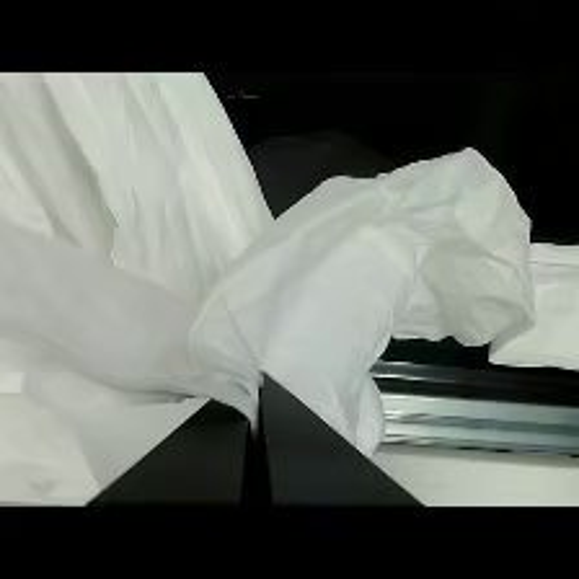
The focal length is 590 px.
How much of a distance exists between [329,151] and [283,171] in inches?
1.27

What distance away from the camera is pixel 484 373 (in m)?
0.418

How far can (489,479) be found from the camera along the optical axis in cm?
43.2

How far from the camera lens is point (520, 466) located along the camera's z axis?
0.431 meters

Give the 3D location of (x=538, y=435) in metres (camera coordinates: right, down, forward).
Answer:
(0.207, 0.082, 0.428)

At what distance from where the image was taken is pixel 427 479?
43.1cm

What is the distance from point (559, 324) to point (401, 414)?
4.72 inches

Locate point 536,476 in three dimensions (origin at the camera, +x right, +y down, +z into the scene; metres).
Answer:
(0.207, 0.113, 0.431)

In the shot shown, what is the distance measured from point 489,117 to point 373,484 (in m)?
0.308

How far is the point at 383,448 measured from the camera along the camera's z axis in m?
0.428

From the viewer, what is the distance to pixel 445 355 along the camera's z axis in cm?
41.3

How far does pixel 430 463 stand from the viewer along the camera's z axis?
43.0 centimetres

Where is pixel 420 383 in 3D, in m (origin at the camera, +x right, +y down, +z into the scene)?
(0.119, 0.044, 0.418)

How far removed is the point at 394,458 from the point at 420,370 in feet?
0.221

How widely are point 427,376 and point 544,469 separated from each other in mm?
112

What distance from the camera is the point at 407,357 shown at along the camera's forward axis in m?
0.414

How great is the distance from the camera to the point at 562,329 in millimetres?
394

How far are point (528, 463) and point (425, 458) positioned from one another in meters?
0.075
